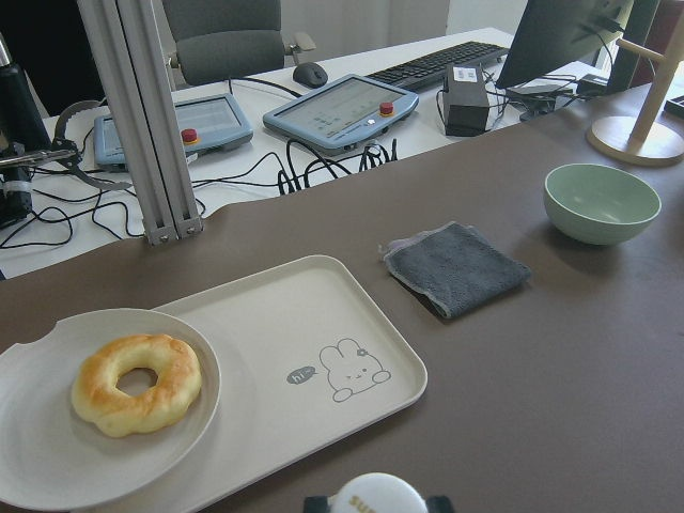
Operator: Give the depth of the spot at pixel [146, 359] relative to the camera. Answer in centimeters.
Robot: 44.9
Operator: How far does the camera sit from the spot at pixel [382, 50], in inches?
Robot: 56.2
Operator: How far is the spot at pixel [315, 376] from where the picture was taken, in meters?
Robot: 0.466
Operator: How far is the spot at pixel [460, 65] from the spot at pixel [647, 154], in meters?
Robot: 0.625
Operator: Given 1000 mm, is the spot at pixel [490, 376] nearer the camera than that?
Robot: yes
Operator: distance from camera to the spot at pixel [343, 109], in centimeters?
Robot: 107.5
